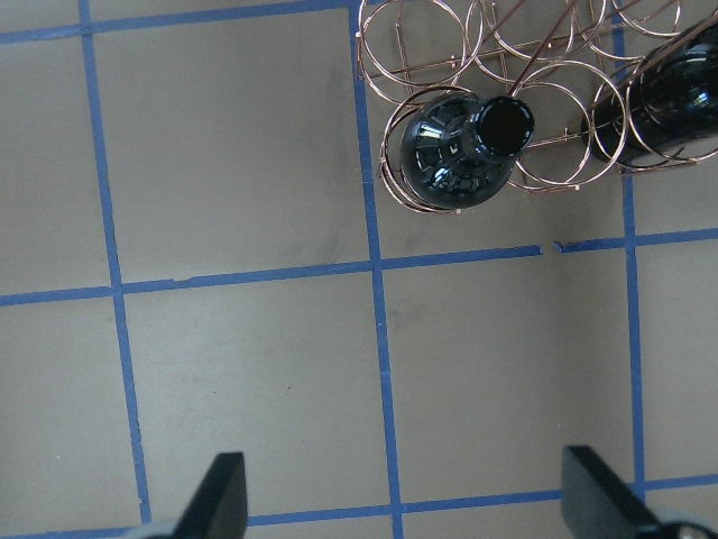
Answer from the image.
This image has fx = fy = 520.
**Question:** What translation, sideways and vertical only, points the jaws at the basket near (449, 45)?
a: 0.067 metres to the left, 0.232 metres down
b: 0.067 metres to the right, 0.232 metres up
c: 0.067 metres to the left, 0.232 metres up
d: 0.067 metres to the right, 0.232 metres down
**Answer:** b

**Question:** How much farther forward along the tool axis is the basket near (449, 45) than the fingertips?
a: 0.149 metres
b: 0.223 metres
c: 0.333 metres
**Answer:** c

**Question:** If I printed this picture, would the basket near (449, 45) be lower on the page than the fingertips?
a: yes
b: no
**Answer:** b

